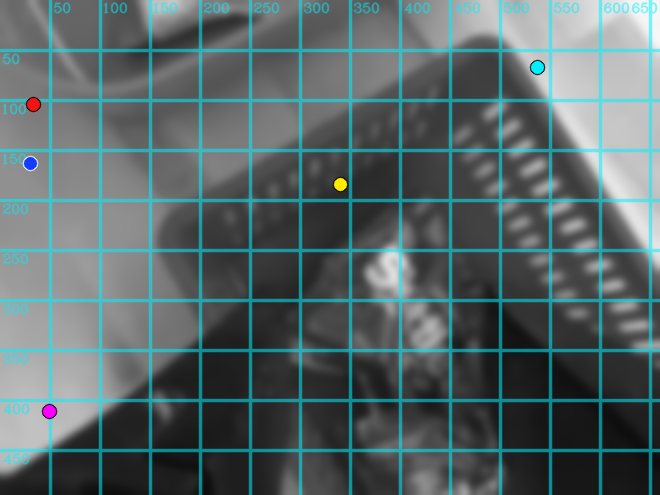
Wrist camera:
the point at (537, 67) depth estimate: 270 millimetres
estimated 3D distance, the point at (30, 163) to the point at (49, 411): 80 millimetres
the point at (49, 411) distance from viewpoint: 238 millimetres
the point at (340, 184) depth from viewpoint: 248 millimetres
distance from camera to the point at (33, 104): 247 millimetres
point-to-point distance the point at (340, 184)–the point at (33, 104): 106 millimetres
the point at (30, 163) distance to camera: 245 millimetres
